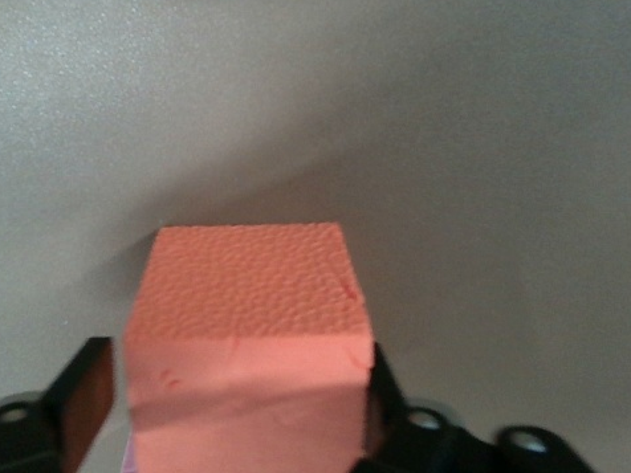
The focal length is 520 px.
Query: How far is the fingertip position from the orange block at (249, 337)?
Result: 5 centimeters
